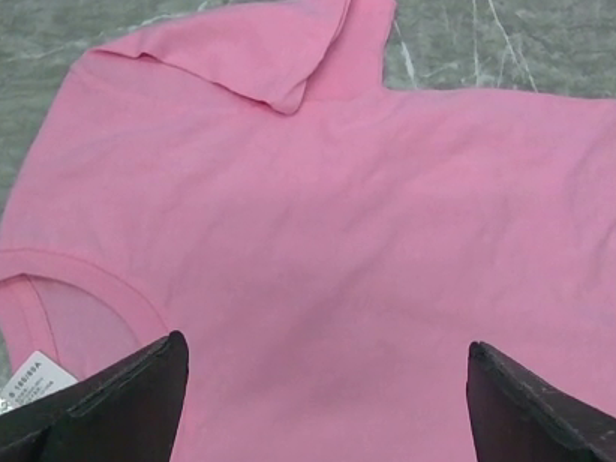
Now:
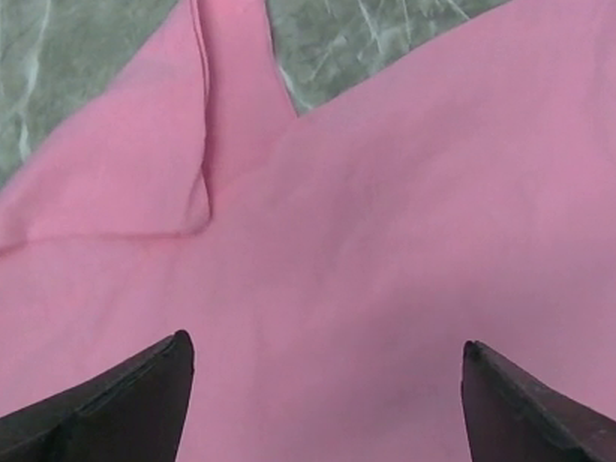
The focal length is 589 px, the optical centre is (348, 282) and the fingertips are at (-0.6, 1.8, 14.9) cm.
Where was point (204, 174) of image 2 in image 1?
[307, 83]
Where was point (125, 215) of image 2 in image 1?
[240, 79]
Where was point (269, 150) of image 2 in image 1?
[355, 94]
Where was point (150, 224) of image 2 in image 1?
[254, 93]
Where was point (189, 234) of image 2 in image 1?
[277, 112]
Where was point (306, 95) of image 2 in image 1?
[420, 83]
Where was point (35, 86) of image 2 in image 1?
out of view
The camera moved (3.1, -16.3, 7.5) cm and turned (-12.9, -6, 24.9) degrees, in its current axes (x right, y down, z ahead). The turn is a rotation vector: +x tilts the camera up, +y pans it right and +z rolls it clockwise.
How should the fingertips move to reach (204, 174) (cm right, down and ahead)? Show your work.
Same point in image 1: (307, 83)
Lens distortion: small
Corrected for the turn = (307, 83) rotated by (12.9, 6, -24.9) degrees = (248, -45)
Disparity in y = -45 - 174 = -219 px
Pixels from centre = -45 - 282 = -327 px
Depth = (focal length * move down - pixels from centre * move ahead) / disparity = (589 * (-16.3) - (-327) * 7.5) / (-219) = (-9600.7 - (-2452.5)) / (-219) = -7148.2 / (-219) = 32.6 cm
Right of the camera = (x - centre x) * depth / focal length = (204 - 348) * 32.6 / 589 = -8.0 cm
Down from the camera = (y - centre y) * depth / focal length = (174 - 282) * 32.6 / 589 = -6.0 cm
Offset = (right, down, depth) - fingertips = (-8.0, -6.0, 32.6) - (-0.6, 1.8, 14.9) = (-7.4, -7.8, 17.7) cm
Between the fingers? no
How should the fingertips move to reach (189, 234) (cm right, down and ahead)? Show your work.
Same point in image 1: (277, 112)
Lens distortion: small
Corrected for the turn = (277, 112) rotated by (12.9, 6, -24.9) degrees = (234, 1)
Disparity in y = 1 - 234 = -233 px
Pixels from centre = 1 - 282 = -281 px
Depth = (focal length * move down - pixels from centre * move ahead) / disparity = (589 * (-16.3) - (-281) * 7.5) / (-233) = (-9600.7 - (-2107.5)) / (-233) = -7493.2 / (-233) = 32.2 cm
Right of the camera = (x - centre x) * depth / focal length = (189 - 348) * 32.2 / 589 = -8.7 cm
Down from the camera = (y - centre y) * depth / focal length = (234 - 282) * 32.2 / 589 = -2.6 cm
Offset = (right, down, depth) - fingertips = (-8.7, -2.6, 32.2) - (-0.6, 1.8, 14.9) = (-8.1, -4.4, 17.3) cm
Between the fingers? no
